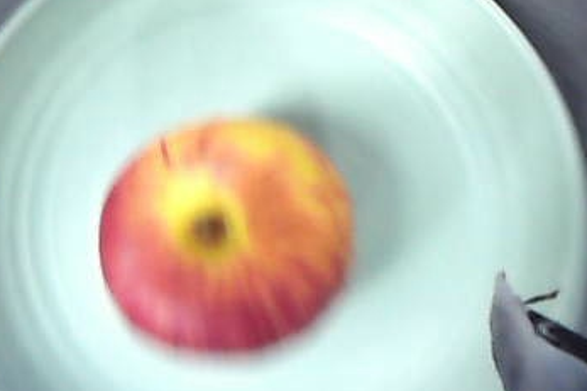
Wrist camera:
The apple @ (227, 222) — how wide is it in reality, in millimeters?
66
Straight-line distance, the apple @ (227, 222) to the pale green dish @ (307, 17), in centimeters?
8.9
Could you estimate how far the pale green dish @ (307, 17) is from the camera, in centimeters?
24.8
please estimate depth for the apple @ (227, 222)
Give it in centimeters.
19.0
